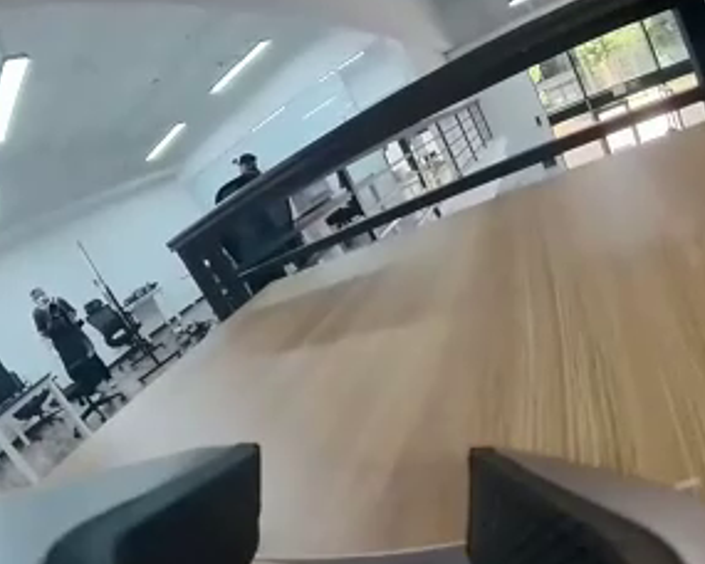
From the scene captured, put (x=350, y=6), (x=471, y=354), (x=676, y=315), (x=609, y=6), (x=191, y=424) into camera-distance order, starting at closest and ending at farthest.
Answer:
(x=676, y=315), (x=471, y=354), (x=191, y=424), (x=609, y=6), (x=350, y=6)

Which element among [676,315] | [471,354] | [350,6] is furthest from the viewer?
[350,6]

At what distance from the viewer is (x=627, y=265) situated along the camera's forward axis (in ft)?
0.859

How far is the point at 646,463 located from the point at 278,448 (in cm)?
25.3

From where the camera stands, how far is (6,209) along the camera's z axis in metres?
4.343

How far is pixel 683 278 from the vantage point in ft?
0.692

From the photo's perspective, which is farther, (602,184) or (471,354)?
(602,184)

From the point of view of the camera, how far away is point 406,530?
168mm

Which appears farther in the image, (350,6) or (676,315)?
(350,6)

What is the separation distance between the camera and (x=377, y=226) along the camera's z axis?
92.6 centimetres

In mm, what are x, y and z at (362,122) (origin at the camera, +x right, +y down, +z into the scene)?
(23, -367, 814)

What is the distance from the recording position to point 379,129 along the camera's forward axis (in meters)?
0.808

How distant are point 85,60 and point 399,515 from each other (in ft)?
16.478

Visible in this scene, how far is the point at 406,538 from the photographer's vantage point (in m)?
0.163

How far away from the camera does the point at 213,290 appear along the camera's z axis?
4.375 feet

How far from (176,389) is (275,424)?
325 millimetres

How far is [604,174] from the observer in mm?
466

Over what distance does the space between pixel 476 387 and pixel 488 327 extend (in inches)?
2.78

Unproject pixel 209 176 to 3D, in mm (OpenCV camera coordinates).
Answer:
(-2346, -1713, 5730)

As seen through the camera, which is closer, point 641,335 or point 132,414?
point 641,335

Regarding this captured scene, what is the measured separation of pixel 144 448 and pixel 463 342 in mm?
400

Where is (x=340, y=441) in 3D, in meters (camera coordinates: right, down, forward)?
(-0.009, 0.117, 0.261)

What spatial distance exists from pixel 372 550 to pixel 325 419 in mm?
138
